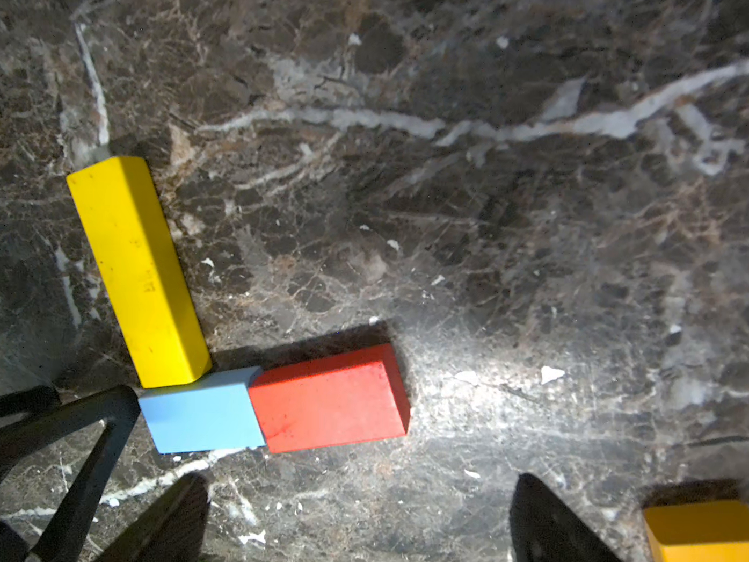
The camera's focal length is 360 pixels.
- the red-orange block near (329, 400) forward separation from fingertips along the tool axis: 4 centimetres.
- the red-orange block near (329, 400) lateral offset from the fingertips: 1 centimetre to the left.
